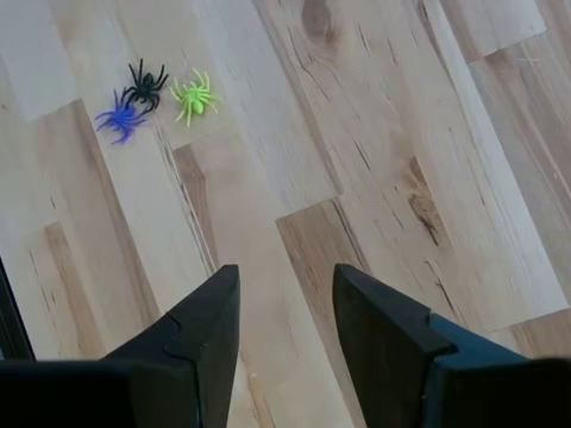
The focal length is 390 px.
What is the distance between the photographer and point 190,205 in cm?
23.7

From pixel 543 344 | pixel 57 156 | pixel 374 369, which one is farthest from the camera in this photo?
pixel 57 156

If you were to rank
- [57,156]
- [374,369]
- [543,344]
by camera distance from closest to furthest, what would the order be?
[374,369]
[543,344]
[57,156]

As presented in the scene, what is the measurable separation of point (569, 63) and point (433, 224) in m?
0.112

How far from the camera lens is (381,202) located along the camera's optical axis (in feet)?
0.750

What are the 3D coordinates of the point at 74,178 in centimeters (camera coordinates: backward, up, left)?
(-24.2, 2.3, 13.8)

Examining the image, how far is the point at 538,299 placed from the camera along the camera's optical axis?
0.223m

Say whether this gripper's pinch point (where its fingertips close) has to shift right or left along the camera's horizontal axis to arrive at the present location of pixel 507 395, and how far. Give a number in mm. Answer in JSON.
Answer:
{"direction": "right", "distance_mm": 23}

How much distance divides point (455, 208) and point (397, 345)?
17.5cm

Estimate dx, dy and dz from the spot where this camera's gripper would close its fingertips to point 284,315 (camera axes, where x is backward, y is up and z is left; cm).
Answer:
(-12.3, -4.2, 0.2)

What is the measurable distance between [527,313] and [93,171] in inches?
10.66

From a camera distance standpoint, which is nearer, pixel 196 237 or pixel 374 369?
pixel 374 369

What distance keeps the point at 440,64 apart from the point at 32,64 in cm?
25.8

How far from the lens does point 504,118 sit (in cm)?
22.4

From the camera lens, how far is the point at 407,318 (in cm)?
7.5

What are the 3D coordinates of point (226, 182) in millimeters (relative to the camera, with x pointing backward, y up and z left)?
(-235, 19, 36)

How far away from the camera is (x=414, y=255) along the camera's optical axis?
0.746ft

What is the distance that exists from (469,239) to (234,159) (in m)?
0.142

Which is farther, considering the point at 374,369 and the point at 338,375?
the point at 338,375

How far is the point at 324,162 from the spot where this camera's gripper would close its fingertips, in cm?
13.2

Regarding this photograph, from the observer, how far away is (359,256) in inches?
9.03

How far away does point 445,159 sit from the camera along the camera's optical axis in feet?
0.741

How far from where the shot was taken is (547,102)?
222 millimetres

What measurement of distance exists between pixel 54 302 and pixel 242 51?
0.202m

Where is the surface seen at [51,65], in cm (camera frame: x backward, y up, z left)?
(-24.4, 9.8, 15.5)

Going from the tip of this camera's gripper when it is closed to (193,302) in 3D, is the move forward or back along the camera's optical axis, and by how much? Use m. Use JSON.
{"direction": "back", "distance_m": 0.031}
